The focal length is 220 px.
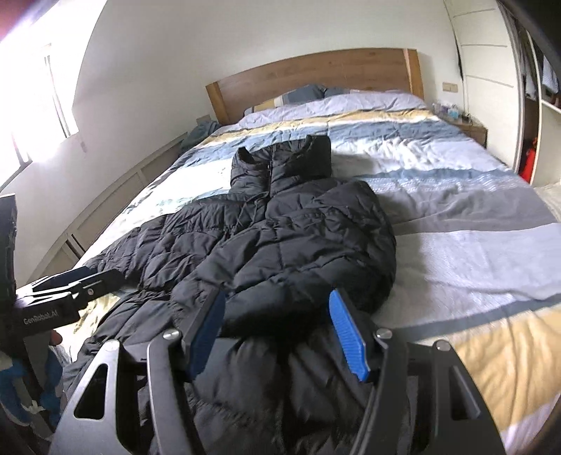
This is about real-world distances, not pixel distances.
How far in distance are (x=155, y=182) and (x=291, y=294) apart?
1.087 metres

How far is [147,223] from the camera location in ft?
1.779

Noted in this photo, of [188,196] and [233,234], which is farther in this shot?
[188,196]

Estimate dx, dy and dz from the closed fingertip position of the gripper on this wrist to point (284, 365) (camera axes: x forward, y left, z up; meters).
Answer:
(0.067, -0.006, -0.100)

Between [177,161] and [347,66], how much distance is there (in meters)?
1.459

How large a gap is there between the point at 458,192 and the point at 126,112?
208.1 cm

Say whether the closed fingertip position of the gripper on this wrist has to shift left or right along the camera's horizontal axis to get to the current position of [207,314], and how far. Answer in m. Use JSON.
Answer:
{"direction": "left", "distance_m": 0.034}

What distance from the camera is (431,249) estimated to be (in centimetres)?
29.7

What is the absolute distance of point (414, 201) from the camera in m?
0.394

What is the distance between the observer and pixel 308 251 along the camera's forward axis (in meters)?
0.265

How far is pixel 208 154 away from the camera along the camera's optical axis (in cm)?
116.4

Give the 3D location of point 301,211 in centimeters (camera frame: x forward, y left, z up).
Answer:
(33.6, -3.7, 3.7)

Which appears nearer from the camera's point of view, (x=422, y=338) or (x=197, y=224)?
(x=422, y=338)

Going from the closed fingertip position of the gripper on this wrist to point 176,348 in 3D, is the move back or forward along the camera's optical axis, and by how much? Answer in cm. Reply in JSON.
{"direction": "back", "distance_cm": 6.0}

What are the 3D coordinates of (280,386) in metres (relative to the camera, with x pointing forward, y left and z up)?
(0.171, -0.003, -0.146)

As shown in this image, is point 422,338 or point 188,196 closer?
point 422,338

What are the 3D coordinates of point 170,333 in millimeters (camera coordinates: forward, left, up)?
(74, 44, -40)

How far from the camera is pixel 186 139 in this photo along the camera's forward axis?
1.791m

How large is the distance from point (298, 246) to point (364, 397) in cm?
19.6

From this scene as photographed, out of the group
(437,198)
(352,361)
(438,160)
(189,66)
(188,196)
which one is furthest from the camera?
(189,66)

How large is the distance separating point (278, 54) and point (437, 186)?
1.689 meters

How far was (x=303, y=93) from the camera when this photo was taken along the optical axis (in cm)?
140.2

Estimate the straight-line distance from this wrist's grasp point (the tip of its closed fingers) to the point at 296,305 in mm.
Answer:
106

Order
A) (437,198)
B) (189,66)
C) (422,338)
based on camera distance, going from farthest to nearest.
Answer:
1. (189,66)
2. (437,198)
3. (422,338)

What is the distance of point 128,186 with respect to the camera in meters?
1.387

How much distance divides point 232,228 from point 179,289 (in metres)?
0.194

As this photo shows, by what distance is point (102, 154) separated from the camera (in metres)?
1.103
